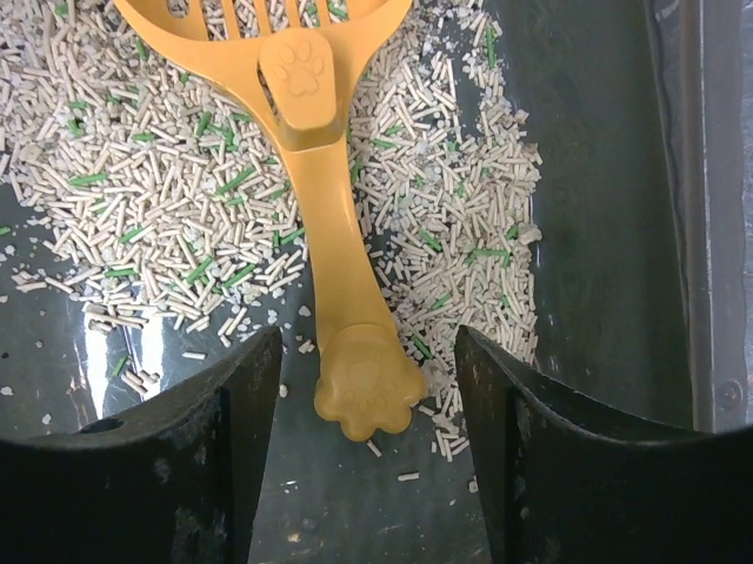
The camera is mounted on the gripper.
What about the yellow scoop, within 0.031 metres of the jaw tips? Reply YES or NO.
YES.
